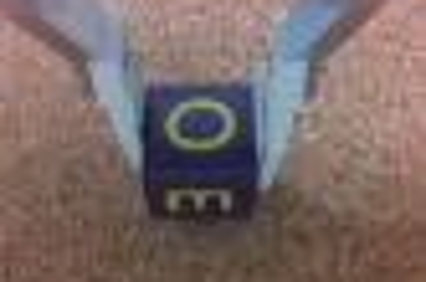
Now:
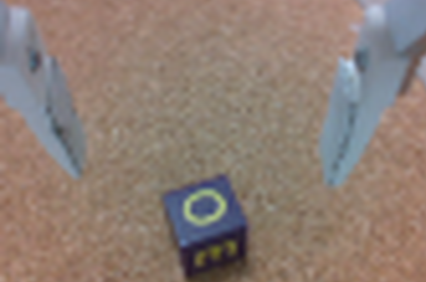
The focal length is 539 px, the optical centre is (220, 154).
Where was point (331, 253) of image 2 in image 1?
[386, 221]
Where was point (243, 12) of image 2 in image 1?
out of view
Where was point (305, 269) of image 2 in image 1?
[338, 236]
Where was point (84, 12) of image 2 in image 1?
out of view
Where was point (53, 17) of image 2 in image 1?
out of view
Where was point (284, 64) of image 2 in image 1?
out of view
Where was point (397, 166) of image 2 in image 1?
out of view
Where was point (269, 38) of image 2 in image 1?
out of view
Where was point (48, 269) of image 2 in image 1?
out of view
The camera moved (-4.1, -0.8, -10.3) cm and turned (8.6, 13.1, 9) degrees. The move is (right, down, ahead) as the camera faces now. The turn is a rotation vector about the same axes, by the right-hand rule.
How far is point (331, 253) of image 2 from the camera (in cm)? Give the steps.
Match in image 1: (386, 221)
Lens distortion: small
With the camera's turn undone = (386, 221) rotated by (-8.6, -13.1, -9) degrees = (275, 283)
Parallax in x = 275 − 331 = -56 px
Pixels from centre = 275 − 220 = 55 px
Depth = (focal length × move right − pixels from centre × move ahead) ÷ parallax = (539 × (-4.1) − 55 × (-10.3)) ÷ (-56) = (-2209.9 − (-566.5)) ÷ (-56) = -1643.4 ÷ (-56) = 29.3 cm
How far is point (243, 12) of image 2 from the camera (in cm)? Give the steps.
Match in image 1: out of view, so can't triangulate
Depth ≈ 41.4 cm
